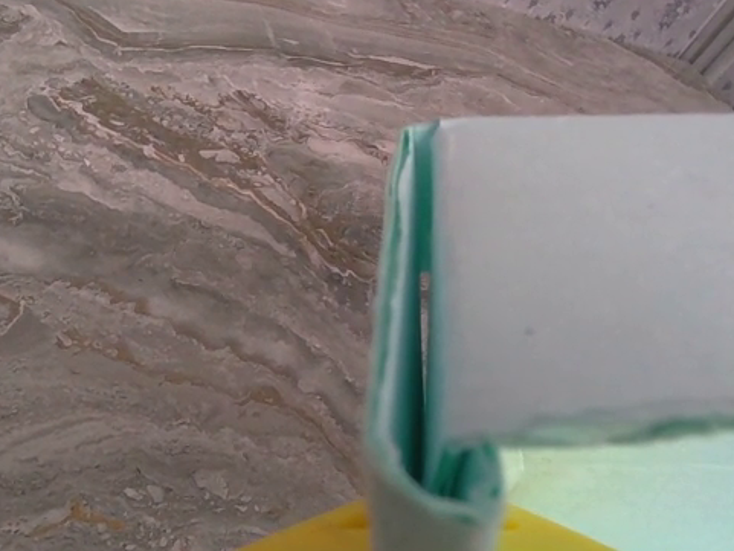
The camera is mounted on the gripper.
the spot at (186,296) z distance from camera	21.4 centimetres
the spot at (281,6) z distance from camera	36.5 centimetres
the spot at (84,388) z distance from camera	18.1 centimetres
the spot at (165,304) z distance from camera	20.9 centimetres
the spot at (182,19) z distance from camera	31.8 centimetres
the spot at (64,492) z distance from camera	16.1 centimetres
